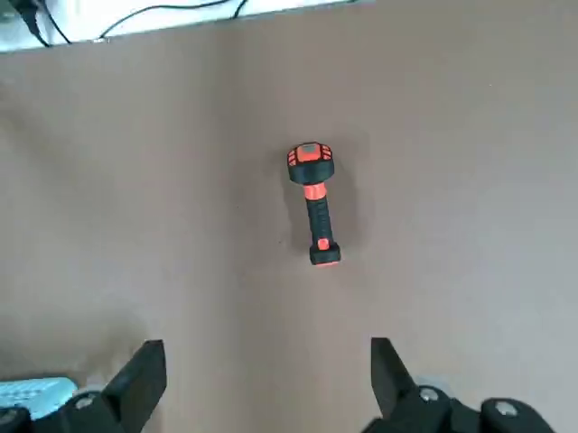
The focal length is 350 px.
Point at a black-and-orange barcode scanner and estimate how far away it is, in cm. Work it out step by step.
Pixel: (310, 160)
Edge pixels: (309, 142), (318, 265)
Size in the image = sqrt((318 - 309)^2 + (265 - 142)^2) = 123 px
True size ≈ 18.8 cm
Depth = focal length * true size / size in the image = 350 * 18.8 / 123 = 53.5 cm
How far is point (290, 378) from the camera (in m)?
0.61
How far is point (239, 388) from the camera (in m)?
0.62
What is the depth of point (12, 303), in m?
0.64
